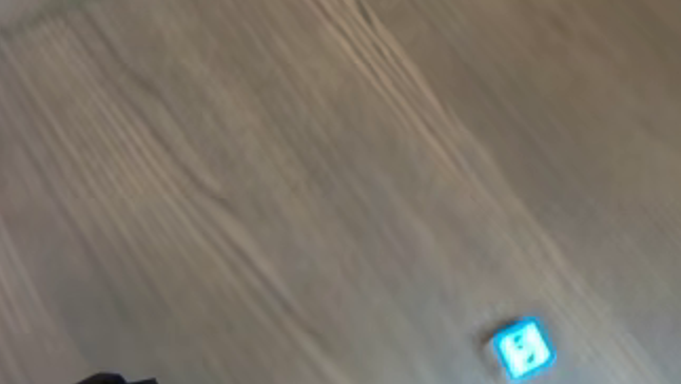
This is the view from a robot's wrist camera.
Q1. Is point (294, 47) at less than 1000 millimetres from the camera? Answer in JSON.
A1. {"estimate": true}

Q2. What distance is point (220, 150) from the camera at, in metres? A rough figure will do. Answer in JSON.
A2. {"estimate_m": 0.49}

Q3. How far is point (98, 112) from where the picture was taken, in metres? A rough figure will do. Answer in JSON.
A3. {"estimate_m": 0.50}

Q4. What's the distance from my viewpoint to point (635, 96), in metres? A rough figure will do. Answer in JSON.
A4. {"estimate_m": 0.49}

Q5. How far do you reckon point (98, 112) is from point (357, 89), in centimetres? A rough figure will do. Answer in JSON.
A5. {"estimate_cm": 17}

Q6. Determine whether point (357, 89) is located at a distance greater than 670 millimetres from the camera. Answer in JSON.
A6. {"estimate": false}

